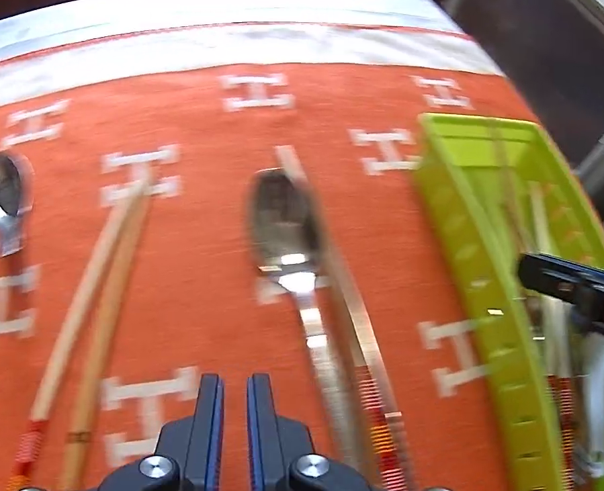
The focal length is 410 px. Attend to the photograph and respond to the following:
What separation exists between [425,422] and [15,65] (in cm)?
43.5

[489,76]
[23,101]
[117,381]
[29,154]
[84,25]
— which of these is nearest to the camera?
[117,381]

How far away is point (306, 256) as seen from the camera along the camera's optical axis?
0.741 feet

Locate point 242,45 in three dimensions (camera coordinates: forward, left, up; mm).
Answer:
(337, 48, 180)

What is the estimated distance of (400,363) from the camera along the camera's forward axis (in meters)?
0.215

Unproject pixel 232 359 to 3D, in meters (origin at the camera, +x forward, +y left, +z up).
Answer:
(0.200, 0.034, -0.057)

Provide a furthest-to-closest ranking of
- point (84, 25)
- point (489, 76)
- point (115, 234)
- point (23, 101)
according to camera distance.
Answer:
1. point (489, 76)
2. point (84, 25)
3. point (23, 101)
4. point (115, 234)

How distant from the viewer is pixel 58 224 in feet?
0.718

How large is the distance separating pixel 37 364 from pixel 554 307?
0.308 metres

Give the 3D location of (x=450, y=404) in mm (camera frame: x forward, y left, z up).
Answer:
(207, -85, -85)

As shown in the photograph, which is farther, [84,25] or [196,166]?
[84,25]

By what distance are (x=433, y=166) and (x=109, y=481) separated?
24.6cm

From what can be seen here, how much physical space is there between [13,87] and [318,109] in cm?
26.3

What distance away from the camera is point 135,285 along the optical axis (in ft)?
0.688

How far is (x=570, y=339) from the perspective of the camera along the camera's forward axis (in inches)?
8.74

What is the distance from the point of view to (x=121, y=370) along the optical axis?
0.608 ft

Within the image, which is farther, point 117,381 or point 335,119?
point 335,119

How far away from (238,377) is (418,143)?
0.719ft

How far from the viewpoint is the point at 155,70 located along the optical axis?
0.994 ft

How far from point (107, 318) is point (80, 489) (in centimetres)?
9.0

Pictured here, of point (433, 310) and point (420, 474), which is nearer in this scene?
point (420, 474)

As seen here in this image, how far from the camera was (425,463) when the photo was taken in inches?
7.40

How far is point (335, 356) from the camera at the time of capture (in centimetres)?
20.8
